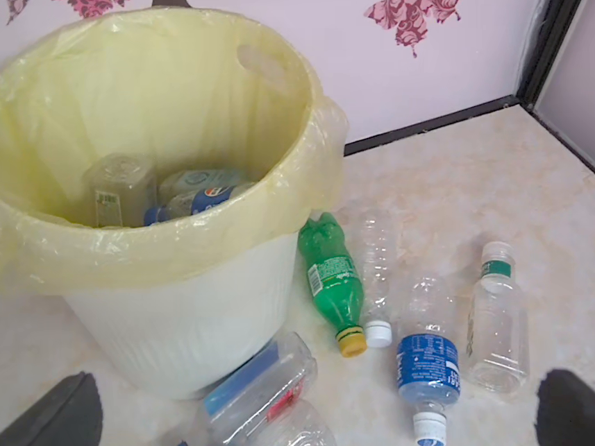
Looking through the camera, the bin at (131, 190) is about 49.5 cm away.
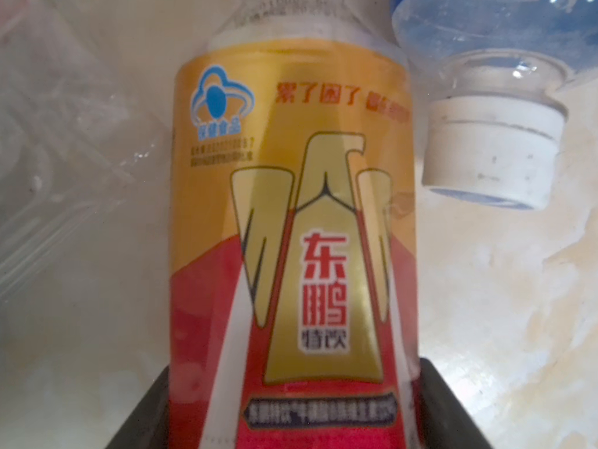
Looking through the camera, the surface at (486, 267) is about 13.8 cm away.
